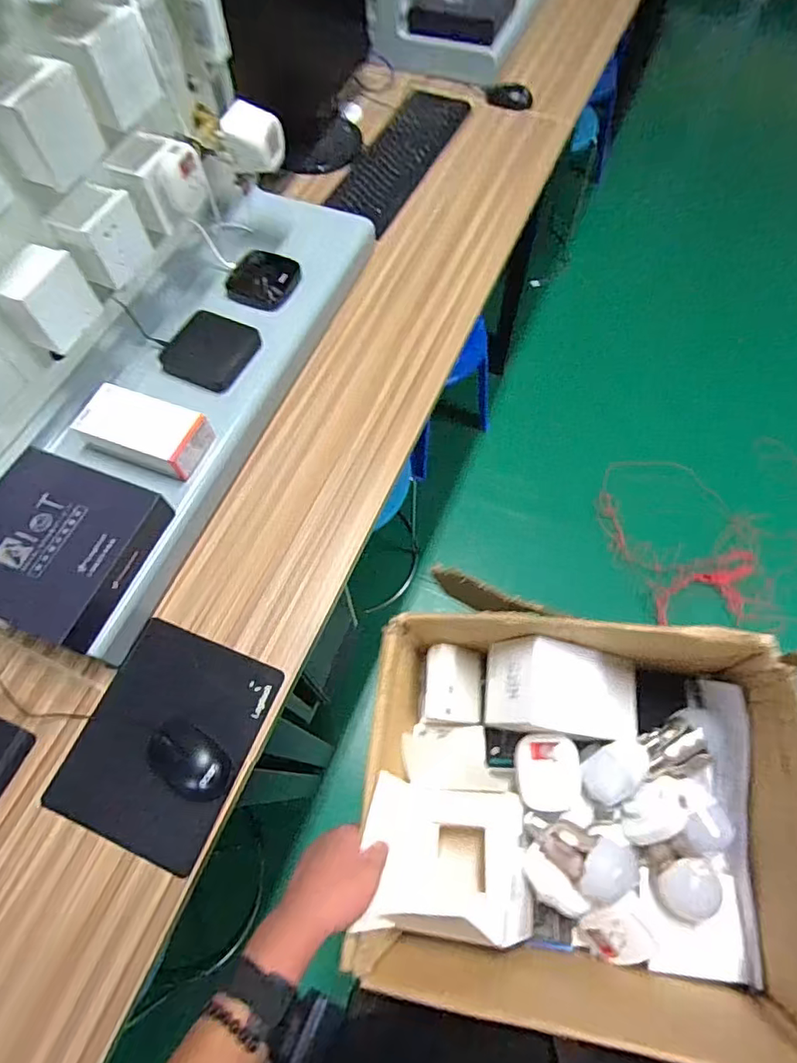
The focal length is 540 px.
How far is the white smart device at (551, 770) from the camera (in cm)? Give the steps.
Edges: (548, 735), (548, 815)
Real size ≈ 8.9 cm
Size in the image = 815 − 735 = 80 px
Distance from the camera = focal length × real size ÷ size in the image = 540 × 8.9 ÷ 80 = 60.1 cm
